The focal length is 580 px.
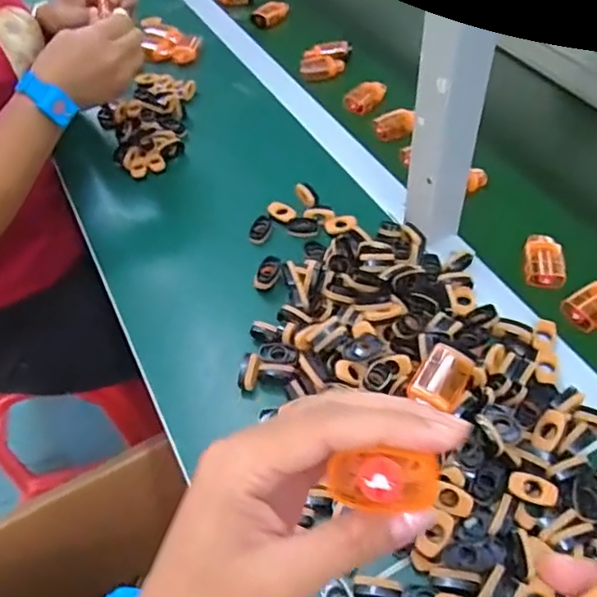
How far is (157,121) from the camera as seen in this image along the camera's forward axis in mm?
744

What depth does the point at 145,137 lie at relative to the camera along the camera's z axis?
0.714 metres

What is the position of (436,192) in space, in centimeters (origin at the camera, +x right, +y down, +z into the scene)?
(12.7, -9.7, 53.3)

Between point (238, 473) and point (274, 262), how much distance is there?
1.248 feet

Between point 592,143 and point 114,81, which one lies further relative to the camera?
point 592,143

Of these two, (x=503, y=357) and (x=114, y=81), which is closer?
(x=503, y=357)

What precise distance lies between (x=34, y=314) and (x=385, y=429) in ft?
2.265

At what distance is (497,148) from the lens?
2.941 ft

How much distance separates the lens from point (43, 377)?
78.9 cm

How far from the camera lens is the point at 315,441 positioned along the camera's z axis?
0.634 feet

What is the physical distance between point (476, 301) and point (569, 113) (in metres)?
0.470

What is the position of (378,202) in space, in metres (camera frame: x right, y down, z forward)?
(0.087, -0.104, 0.636)

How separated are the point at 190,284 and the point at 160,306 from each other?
0.047 meters

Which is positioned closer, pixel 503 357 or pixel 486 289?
pixel 503 357

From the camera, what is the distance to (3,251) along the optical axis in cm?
72.1

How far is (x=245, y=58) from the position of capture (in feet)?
2.780

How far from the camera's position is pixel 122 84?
24.41 inches

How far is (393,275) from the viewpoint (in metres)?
0.542

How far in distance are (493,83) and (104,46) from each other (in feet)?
1.866

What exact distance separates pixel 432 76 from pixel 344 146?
25.3 cm

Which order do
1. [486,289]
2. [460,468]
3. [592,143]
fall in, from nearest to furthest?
1. [460,468]
2. [486,289]
3. [592,143]

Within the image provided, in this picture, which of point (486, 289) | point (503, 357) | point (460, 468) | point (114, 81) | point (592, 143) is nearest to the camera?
point (460, 468)

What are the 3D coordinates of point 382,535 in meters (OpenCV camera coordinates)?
(0.029, 0.081, 0.198)
